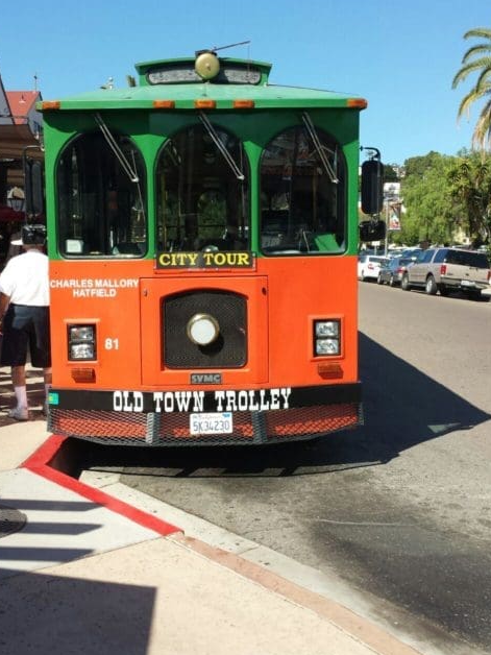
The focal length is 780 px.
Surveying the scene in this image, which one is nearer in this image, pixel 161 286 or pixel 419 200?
pixel 161 286

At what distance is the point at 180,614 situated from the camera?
3811 millimetres

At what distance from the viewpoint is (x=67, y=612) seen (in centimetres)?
378

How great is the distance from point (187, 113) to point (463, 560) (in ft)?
12.2

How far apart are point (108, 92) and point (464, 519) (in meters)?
4.30

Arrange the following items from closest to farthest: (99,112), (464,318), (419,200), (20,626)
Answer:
(20,626) → (99,112) → (464,318) → (419,200)

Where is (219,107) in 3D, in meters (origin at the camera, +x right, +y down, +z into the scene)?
(-0.20, -1.68, 5.87)

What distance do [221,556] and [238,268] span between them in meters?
2.31

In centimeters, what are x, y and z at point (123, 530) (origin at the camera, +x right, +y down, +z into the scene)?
(-74, 122, 475)

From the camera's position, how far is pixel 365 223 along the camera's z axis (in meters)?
6.84

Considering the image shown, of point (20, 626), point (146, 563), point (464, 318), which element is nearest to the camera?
point (20, 626)

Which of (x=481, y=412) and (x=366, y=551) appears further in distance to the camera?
(x=481, y=412)

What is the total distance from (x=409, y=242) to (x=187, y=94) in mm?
68064

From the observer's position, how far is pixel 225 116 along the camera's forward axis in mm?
5944

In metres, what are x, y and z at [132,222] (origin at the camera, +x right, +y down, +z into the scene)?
(-0.88, -0.82, 6.07)

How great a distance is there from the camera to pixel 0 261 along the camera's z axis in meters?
19.0

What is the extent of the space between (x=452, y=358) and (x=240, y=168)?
7681 millimetres

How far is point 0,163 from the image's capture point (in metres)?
14.8

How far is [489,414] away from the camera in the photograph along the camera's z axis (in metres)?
8.84

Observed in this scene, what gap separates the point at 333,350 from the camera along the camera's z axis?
20.2 ft

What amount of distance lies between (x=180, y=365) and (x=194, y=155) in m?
1.64

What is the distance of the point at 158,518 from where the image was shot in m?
5.02

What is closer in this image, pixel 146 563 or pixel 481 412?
pixel 146 563
